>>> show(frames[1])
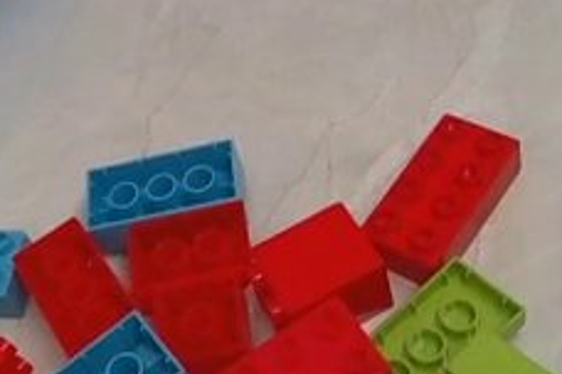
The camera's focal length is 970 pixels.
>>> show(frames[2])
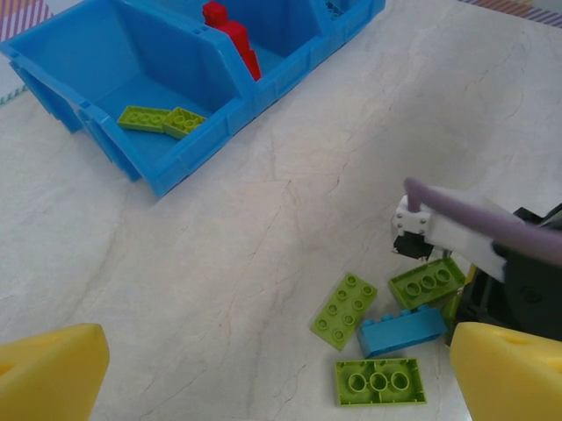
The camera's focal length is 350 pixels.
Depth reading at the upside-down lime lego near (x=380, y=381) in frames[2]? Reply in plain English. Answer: Relative to the camera, the upside-down lime lego near (x=380, y=381) in frames[2] sits at a depth of 26.4 centimetres.
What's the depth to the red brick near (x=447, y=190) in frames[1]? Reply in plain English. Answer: Seen from the camera, the red brick near (x=447, y=190) in frames[1] lies at a depth of 35.7 centimetres.
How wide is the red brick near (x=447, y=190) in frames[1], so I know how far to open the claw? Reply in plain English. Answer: To grasp the red brick near (x=447, y=190) in frames[1], the gripper must open about 3.6 centimetres.
